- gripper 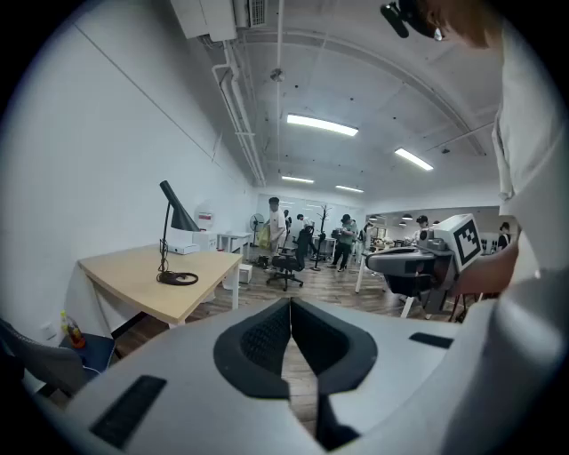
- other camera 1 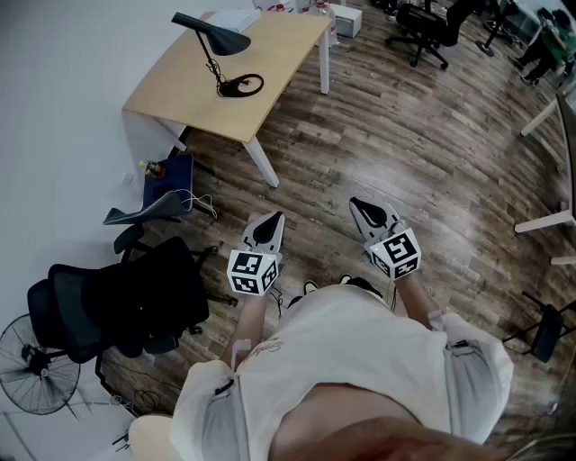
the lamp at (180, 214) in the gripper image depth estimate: 1.9 ft
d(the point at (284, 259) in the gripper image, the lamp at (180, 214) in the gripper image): 6.2 ft
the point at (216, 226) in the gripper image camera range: 9.0 ft
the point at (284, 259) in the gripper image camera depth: 7.5 ft
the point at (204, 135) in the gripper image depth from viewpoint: 5.7 ft
